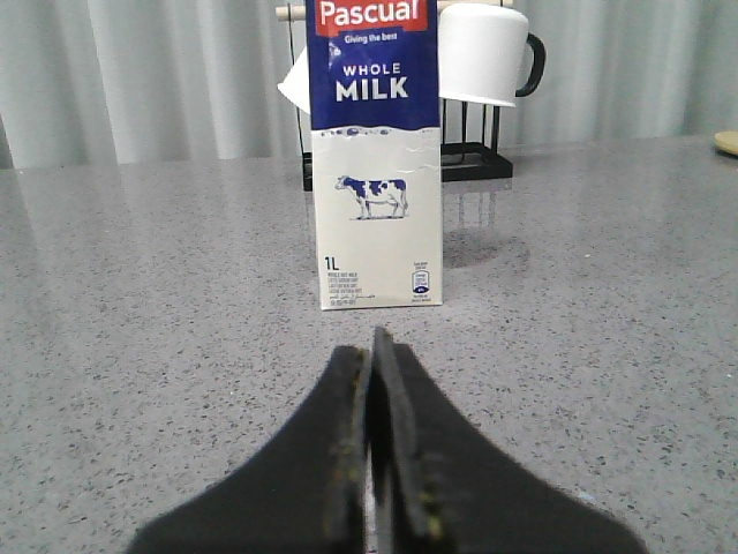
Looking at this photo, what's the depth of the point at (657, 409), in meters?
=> 0.247 meters
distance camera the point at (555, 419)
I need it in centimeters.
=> 24.4 centimeters
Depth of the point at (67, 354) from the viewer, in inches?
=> 12.2 inches
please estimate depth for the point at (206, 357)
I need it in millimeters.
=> 302 millimeters
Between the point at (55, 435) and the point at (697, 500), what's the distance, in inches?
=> 10.1 inches
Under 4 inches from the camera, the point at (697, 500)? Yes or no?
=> no
